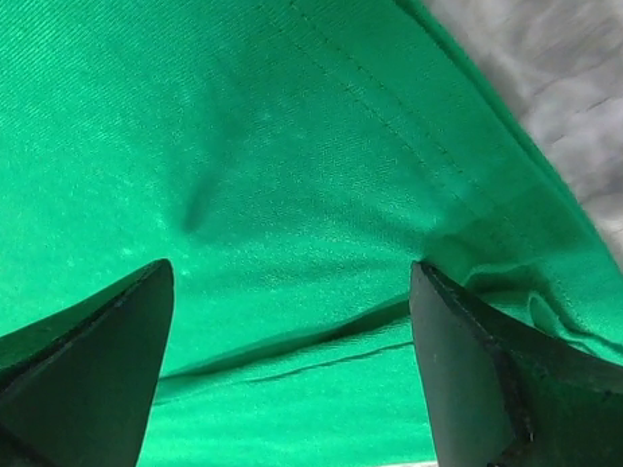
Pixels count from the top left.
Give me the depth of pixel (610, 18). Give it in centimeters.

Pixel (610, 18) lies at roughly 8.8 cm from the camera.

How much extra distance from the camera does pixel (303, 308) have compared with pixel (587, 303)? Give it in centimeters.

The depth gap between pixel (587, 303) and the farther pixel (303, 308) is 3.2 cm.

Would you say pixel (76, 255) sits under 10 cm away from the camera? Yes or no?

No.

